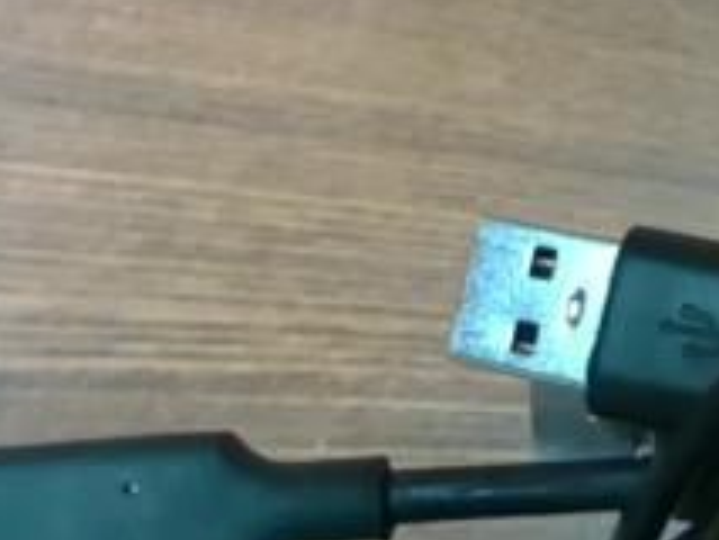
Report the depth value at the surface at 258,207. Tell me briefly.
24.7 cm from the camera.
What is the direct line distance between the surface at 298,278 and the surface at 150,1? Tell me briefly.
Approximately 6.3 cm.
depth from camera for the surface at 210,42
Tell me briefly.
I'd estimate 24.9 cm.
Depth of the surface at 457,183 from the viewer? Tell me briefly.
About 25.8 cm.
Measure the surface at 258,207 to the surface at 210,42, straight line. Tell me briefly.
Around 3.6 cm.
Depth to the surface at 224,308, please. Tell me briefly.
About 24.2 cm from the camera.
